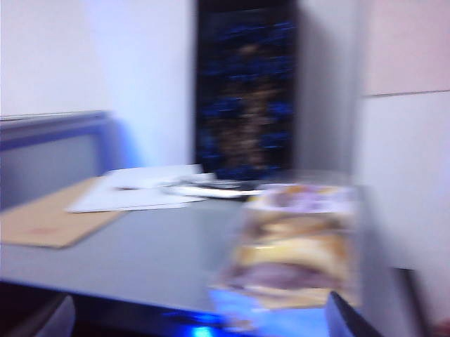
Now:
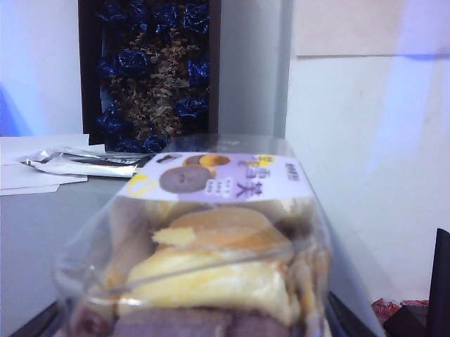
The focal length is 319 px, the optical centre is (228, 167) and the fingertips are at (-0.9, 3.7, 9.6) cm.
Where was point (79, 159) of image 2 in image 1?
[194, 185]
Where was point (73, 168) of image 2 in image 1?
[193, 191]
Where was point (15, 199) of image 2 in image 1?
[159, 211]
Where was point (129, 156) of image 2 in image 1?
[229, 182]
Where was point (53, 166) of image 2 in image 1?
[179, 189]
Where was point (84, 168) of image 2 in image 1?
[200, 191]
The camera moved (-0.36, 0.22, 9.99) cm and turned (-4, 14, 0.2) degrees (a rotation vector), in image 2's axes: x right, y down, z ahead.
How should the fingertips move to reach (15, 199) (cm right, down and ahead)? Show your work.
Same point in image 1: (159, 211)
Lens distortion: small
With the camera's turn undone = (159, 211) rotated by (4, -14, -0.2) degrees = (72, 192)
Shift in x = 72 − 15 = 57 px
Pixels from centre = 72 − 228 = -156 px
Depth = (focal length × move right − pixels from centre × move ahead) ÷ shift = (319 × (-0.36) − (-156) × 9.99) ÷ 57 = (-114.84 − (-1558.44)) ÷ 57 = 1443.6 ÷ 57 = 25.3 cm
Right of the camera = (x − centre x) × depth ÷ focal length = (15 − 228) × 25.3 ÷ 319 = -16.9 cm
Down from the camera = (y − centre y) × depth ÷ focal length = (199 − 167) × 25.3 ÷ 319 = 2.5 cm
Offset = (right, down, depth) − fingertips = (-16.9, 2.5, 25.3) − (-0.9, 3.7, 9.6) = (-16.0, -1.2, 15.7) cm
Between the fingers? no
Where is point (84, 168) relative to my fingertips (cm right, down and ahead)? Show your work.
Same point in image 1: (200, 191)
Lens distortion: small
With the camera's turn undone = (200, 191) rotated by (4, -14, -0.2) degrees = (118, 170)
Shift in x = 118 − 84 = 34 px
Pixels from centre = 118 − 228 = -110 px
Depth = (focal length × move right − pixels from centre × move ahead) ÷ shift = (319 × (-0.36) − (-110) × 9.99) ÷ 34 = (-114.84 − (-1098.9)) ÷ 34 = 984.06 ÷ 34 = 28.9 cm
Right of the camera = (x − centre x) × depth ÷ focal length = (84 − 228) × 28.9 ÷ 319 = -13.0 cm
Down from the camera = (y − centre y) × depth ÷ focal length = (168 − 167) × 28.9 ÷ 319 = 0.1 cm
Offset = (right, down, depth) − fingertips = (-13.0, 0.1, 28.9) − (-0.9, 3.7, 9.6) = (-12.1, -3.6, 19.3) cm
Between the fingers? no
